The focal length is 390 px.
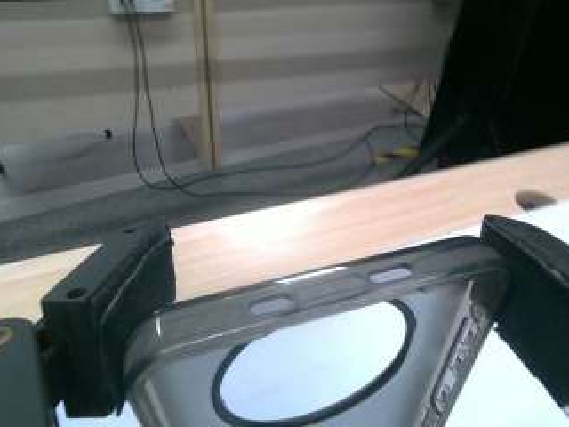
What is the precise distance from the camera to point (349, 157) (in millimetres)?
1774

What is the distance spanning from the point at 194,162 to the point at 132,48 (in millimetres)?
586

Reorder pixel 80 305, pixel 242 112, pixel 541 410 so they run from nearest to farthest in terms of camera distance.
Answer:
pixel 80 305, pixel 541 410, pixel 242 112

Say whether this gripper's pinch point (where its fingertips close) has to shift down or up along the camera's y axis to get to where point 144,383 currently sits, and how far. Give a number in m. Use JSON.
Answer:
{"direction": "down", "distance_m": 0.023}

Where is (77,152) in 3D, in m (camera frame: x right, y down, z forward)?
(-0.901, -0.267, 1.675)

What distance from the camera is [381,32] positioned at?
62.78 inches

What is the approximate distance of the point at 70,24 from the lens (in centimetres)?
104.0

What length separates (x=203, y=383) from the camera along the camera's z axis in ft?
0.25

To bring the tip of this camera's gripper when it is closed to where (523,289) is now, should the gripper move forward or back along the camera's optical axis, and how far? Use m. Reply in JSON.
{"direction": "back", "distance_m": 0.033}

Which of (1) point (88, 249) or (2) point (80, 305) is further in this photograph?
(1) point (88, 249)

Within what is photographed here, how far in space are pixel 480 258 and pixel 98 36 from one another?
1.26m

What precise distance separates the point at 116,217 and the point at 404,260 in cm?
144.9

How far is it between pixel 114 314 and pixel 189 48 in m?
1.32

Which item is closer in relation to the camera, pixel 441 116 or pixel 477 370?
pixel 477 370

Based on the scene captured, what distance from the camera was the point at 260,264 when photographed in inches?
12.38

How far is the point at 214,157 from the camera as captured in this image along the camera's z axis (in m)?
1.59

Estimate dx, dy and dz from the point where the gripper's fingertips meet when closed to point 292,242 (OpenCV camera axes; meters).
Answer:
(-0.003, 0.018, 0.224)

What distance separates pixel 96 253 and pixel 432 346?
7.8cm

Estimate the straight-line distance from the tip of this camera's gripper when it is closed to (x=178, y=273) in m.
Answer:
0.21

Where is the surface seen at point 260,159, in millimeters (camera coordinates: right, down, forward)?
(-106, -241, 1719)

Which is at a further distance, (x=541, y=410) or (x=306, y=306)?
(x=541, y=410)

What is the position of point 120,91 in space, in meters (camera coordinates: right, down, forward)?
(-0.516, -0.383, 1.208)

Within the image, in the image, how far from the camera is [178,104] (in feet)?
4.39

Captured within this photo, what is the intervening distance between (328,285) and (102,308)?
41 millimetres

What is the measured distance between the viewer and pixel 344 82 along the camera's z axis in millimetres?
1673

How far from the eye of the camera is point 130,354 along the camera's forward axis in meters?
0.07

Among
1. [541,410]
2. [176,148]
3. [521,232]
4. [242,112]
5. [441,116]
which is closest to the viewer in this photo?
[521,232]
